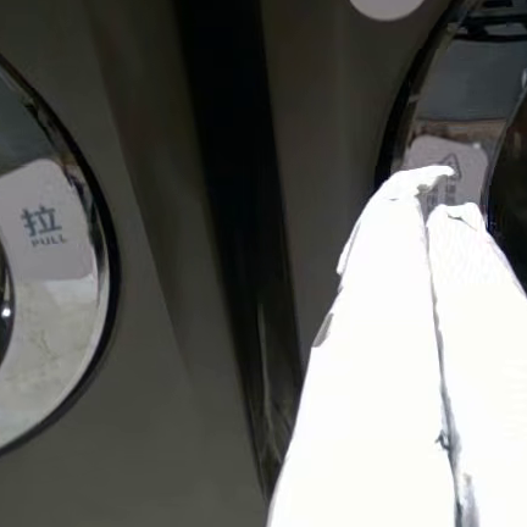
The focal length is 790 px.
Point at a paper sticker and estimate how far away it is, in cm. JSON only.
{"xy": [33, 203], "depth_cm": 52.2}
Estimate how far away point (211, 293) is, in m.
0.631
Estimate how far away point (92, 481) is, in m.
0.770
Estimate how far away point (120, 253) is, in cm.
57.0
